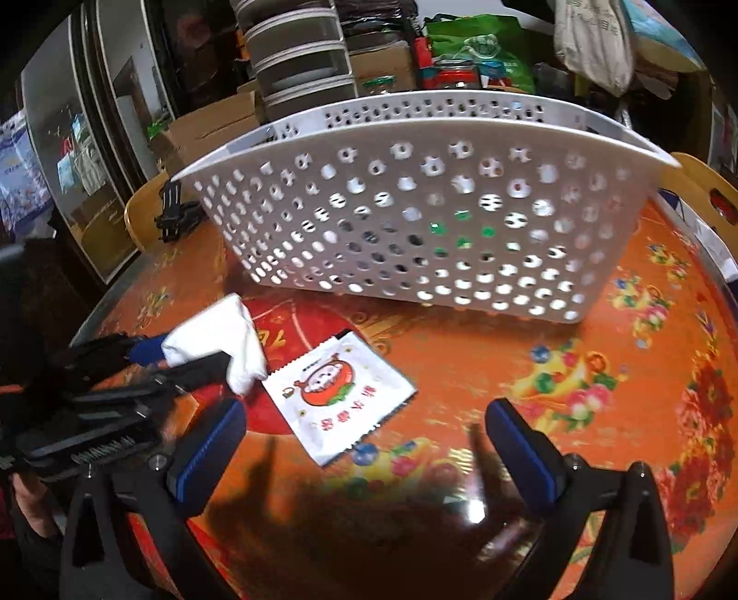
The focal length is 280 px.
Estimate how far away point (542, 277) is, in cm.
12.3
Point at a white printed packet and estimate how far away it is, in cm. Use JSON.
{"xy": [336, 392], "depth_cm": 15.3}
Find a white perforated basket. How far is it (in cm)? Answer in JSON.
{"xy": [485, 201], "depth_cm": 10.2}
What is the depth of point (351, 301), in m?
0.210
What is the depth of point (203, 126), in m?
0.389
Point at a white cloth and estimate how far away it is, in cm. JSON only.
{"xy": [224, 326], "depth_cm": 16.8}
